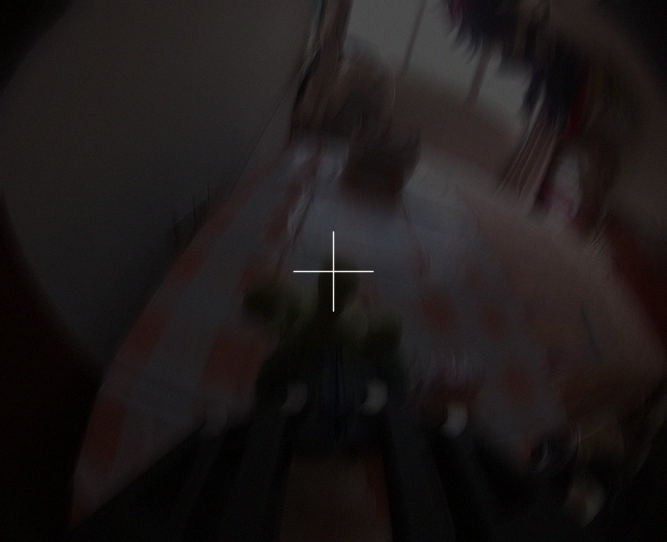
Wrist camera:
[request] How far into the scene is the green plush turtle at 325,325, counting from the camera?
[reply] 5.3 in.
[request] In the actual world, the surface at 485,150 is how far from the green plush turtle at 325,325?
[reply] Somewhere around 116.6 in.
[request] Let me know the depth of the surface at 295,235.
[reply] Roughly 14.7 in.
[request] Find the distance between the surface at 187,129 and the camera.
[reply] Somewhere near 17.5 in.
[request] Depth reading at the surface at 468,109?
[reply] That's 74.2 in.
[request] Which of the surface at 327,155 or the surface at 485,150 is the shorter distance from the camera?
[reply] The surface at 327,155 is the nearer one.
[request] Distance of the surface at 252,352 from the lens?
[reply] That's 8.8 in.
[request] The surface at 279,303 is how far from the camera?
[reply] Estimated at 5.6 in.
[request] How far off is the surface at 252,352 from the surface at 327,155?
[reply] Around 27.2 in.
